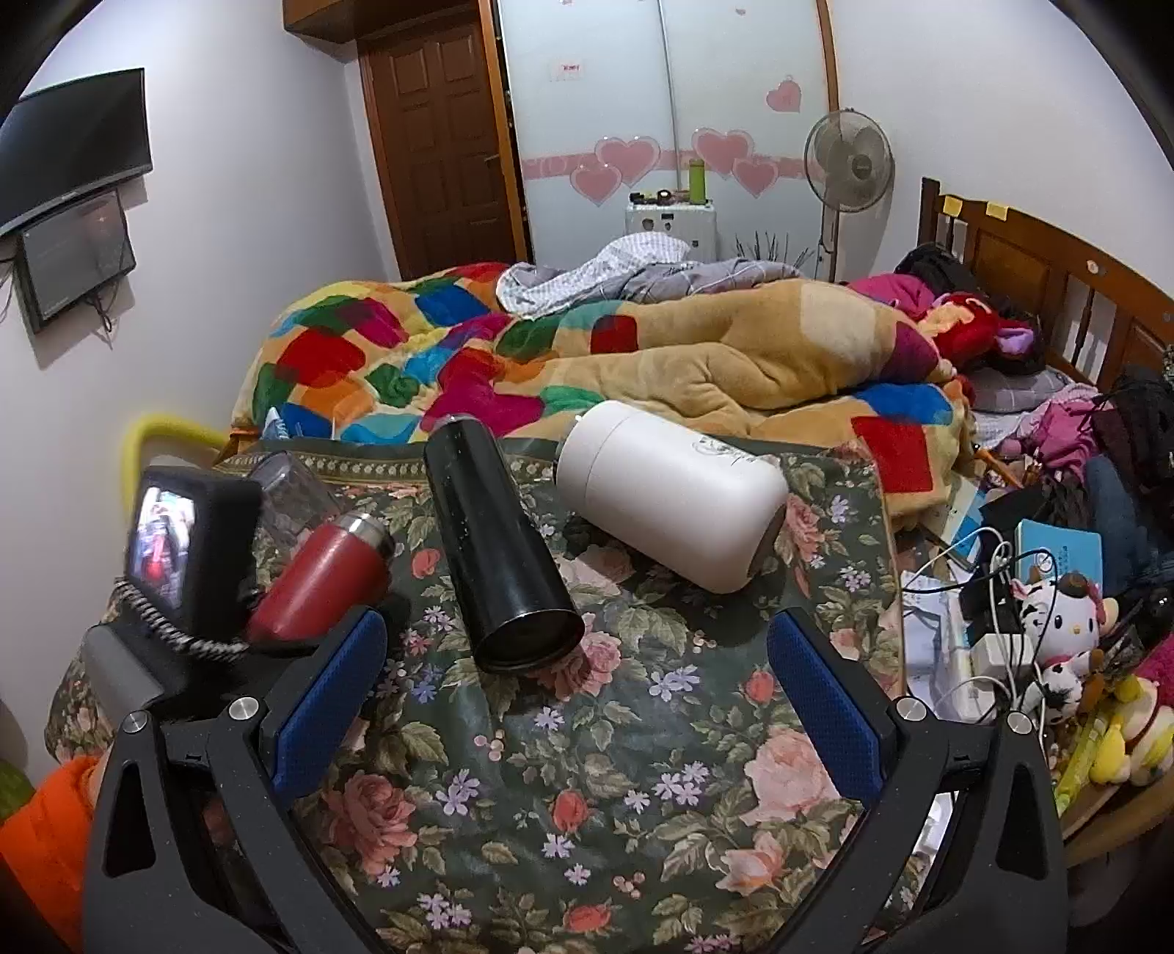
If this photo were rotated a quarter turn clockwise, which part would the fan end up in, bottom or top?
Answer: bottom
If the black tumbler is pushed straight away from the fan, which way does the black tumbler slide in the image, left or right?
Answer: left
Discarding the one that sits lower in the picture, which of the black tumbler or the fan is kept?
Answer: the fan
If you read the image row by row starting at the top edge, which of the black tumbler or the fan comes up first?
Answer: the fan
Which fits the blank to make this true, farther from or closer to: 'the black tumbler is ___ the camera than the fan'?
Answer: closer to
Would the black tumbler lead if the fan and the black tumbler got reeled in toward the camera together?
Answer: yes
